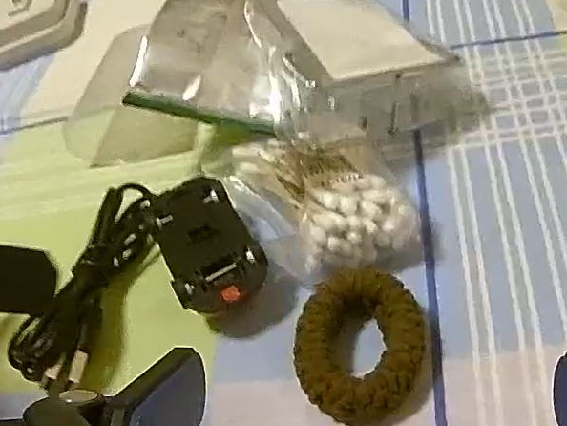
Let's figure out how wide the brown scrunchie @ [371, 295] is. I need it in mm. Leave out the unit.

41

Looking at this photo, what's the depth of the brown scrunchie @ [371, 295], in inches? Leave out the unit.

8.9

